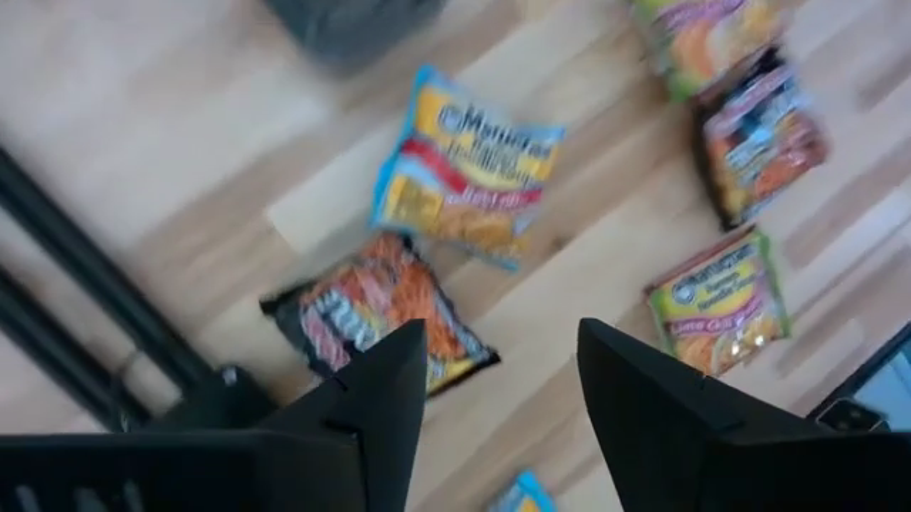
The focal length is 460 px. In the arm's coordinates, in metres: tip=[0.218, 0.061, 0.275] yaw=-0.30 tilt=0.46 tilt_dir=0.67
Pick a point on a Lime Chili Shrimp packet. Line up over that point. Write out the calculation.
Lime Chili Shrimp packet: at (470, 164)
Spot straight below the gripper: (388, 294)
Gap right in the image: about 0.057 m
Gap up in the image: about 0.095 m
Image right, in the arm's axes = (cos(yaw), sin(yaw)) = (cos(-0.30), sin(-0.30)) = (0.955, -0.296)
Image up, in the arm's axes = (-sin(yaw), cos(yaw)) = (0.296, 0.955)
Move = gap right * image right + gap up * image up = 0.057 * (0.955, -0.296) + 0.095 * (0.296, 0.955) = (0.083, 0.074) m
Target = tip + move = (0.218, 0.061) + (0.083, 0.074) = (0.301, 0.135) m
Distance to move = sqrt(0.083^2 + 0.074^2) = 0.111 m
Lined up to begin with (within 0.02 m)? 0.111 >= 0.02, so no
